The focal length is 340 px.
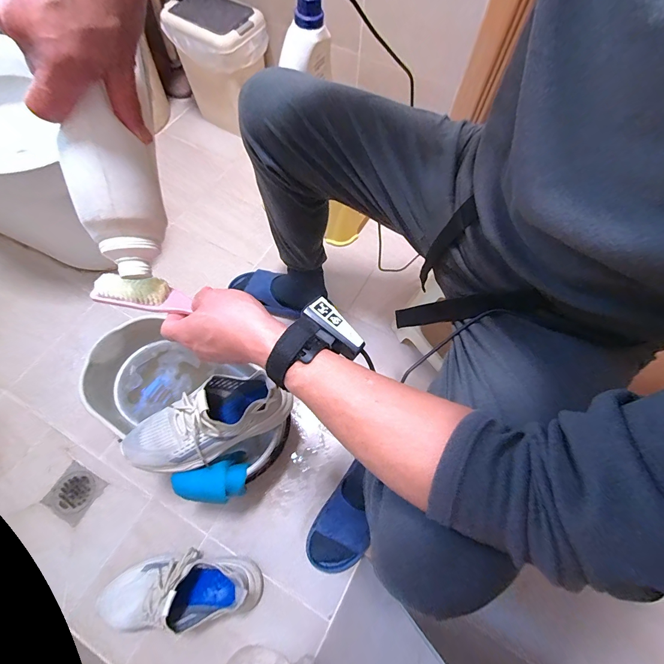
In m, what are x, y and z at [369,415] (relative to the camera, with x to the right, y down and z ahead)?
(0.028, 0.062, 0.256)

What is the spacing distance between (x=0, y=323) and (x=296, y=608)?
988mm

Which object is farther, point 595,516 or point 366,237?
point 366,237

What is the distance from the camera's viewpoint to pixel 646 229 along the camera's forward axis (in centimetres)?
20.7

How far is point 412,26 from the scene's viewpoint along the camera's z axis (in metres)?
0.841

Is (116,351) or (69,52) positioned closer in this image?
(69,52)

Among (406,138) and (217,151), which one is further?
(217,151)

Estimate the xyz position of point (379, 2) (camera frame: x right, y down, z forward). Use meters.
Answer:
(0.114, -0.797, 0.829)

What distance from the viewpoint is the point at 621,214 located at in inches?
8.69

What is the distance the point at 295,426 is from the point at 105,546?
0.449 meters

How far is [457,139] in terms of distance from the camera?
0.502 metres

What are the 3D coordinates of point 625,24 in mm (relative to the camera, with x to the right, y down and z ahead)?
(152, -159, 178)

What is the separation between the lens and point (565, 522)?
0.607ft

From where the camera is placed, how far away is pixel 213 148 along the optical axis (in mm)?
1182

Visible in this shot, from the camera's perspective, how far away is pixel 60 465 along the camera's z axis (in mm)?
766

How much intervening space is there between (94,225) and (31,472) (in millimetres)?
731

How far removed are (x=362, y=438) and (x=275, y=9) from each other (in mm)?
1247

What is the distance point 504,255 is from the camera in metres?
0.357

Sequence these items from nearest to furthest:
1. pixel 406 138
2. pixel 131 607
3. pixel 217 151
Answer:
pixel 406 138, pixel 131 607, pixel 217 151

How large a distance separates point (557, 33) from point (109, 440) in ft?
3.194

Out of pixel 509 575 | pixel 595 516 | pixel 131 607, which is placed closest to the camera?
pixel 595 516

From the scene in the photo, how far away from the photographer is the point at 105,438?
78.6 centimetres

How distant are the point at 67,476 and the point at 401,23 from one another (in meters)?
1.324
